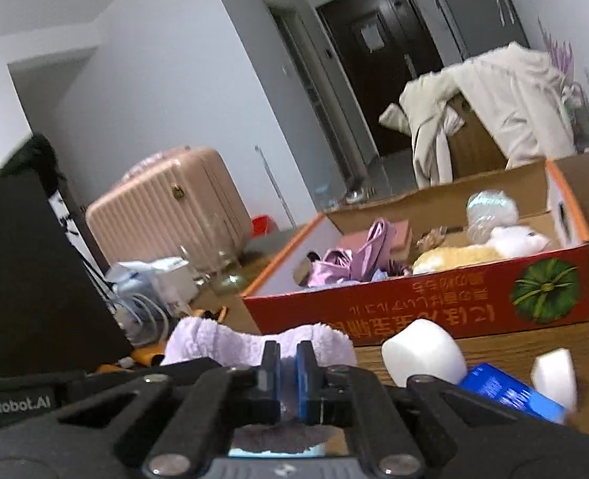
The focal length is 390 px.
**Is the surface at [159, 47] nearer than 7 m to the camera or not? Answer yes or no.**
Yes.

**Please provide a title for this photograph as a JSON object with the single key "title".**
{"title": "Robot Gripper at a Cluttered Table"}

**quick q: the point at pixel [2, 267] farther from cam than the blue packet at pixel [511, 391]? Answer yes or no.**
Yes.

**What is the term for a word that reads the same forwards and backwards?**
Such a word is called a palindrome.

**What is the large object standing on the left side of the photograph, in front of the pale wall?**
A pink ribbed suitcase

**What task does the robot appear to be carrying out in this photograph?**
Handling a soft, fuzzy item

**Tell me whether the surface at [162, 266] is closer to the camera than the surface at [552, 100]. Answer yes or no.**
Yes.

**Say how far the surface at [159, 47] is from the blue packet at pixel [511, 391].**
3.40 m.

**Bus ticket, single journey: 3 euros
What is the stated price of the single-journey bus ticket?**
The single-journey bus ticket costs 3 euros.

